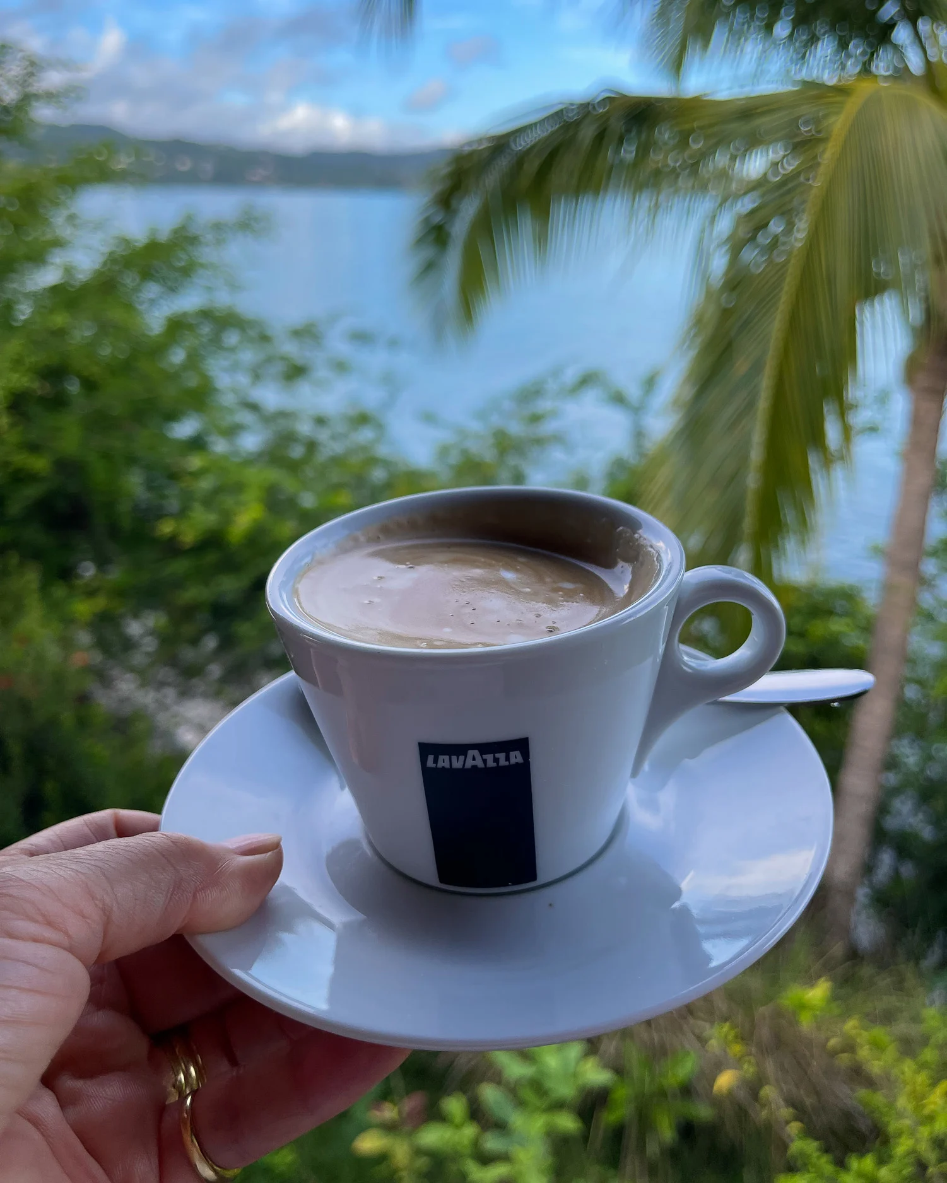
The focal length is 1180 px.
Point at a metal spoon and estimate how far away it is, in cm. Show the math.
Position in the image: (797, 685)
Opposite edges: (681, 647), (870, 687)
Span in the image = √((870 - 681)² + (687 - 647)²) = 193 px
True span ≈ 4.5 cm
Depth = focal length · true span / span in the image = 1180 · 4.5 / 193 = 27.5 cm
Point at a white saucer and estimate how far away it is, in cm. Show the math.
Position in the image: (532, 944)
Opposite edges: (195, 939), (821, 873)
Span in the image = √((821 - 195)² + (939 - 873)²) = 629 px
True span ≈ 12.8 cm
Depth = focal length · true span / span in the image = 1180 · 12.8 / 629 = 24.0 cm
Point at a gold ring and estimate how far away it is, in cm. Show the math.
Position in the image: (182, 1065)
Opposite edges: (176, 1030), (187, 1096)
Span in the image = √((187 - 176)² + (1096 - 1030)²) = 67 px
True span ≈ 1.6 cm
Depth = focal length · true span / span in the image = 1180 · 1.6 / 67 = 28.2 cm
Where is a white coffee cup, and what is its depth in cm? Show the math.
Position in the image: (511, 706)
Opposite edges: (337, 763), (778, 607)
Span in the image = √((778 - 337)² + (763 - 607)²) = 468 px
True span ≈ 9.5 cm
Depth = focal length · true span / span in the image = 1180 · 9.5 / 468 = 24.0 cm
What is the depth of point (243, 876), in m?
0.237
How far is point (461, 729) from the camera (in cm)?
22.7
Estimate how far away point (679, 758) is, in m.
0.281
